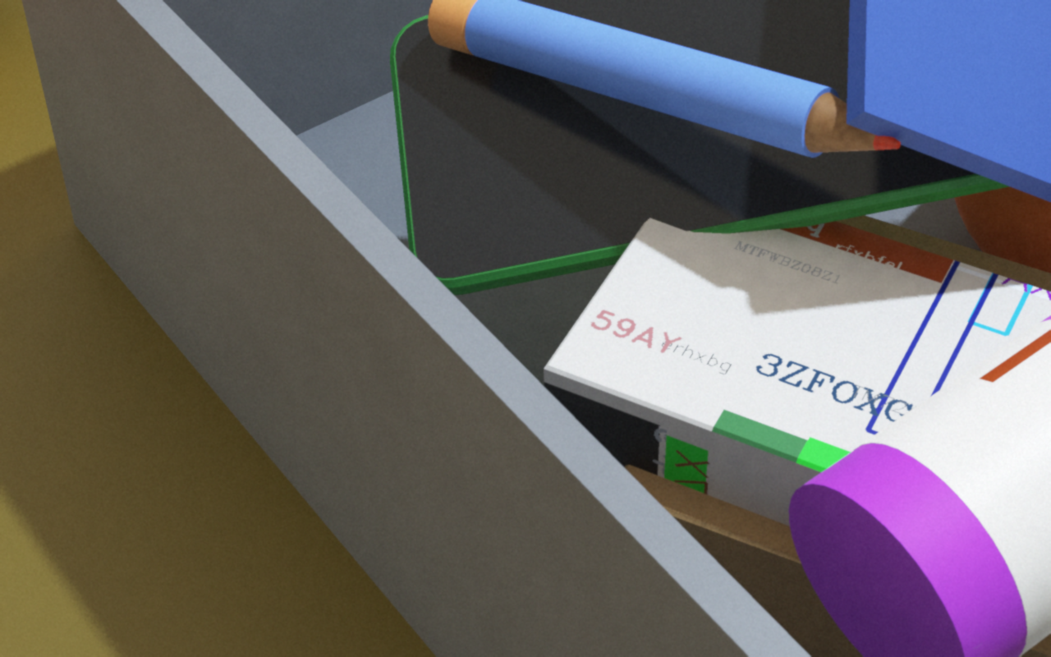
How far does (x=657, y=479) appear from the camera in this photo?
47.1 cm

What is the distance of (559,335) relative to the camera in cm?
55.9

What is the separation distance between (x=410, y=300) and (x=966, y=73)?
0.142m

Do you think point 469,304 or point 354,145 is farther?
point 354,145

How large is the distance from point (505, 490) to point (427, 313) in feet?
0.125

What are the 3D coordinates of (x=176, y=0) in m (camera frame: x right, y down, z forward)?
(-0.094, -0.088, 0.558)

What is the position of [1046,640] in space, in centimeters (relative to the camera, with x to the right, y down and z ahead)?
(11.0, 6.6, 43.9)

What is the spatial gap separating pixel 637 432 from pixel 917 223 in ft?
0.521

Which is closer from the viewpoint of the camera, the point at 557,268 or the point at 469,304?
the point at 557,268

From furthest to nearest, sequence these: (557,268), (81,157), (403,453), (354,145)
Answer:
(354,145) → (81,157) → (557,268) → (403,453)

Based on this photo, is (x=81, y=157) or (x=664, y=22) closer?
(x=664, y=22)

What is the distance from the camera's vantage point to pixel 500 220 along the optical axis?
50.6cm

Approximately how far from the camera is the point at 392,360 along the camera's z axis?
427 mm

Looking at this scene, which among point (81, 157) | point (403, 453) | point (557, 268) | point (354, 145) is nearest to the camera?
point (403, 453)

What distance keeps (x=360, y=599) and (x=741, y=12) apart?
6.74 inches

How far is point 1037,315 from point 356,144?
0.224 m

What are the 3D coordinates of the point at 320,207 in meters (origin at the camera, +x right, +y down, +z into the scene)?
(-0.042, -0.025, 0.424)

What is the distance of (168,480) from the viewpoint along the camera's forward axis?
0.530 meters

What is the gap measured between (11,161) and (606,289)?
0.221 metres

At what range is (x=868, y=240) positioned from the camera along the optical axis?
0.491 metres

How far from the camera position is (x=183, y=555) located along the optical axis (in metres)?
0.513

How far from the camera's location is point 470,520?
430 millimetres

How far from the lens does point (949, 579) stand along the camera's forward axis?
37.4cm
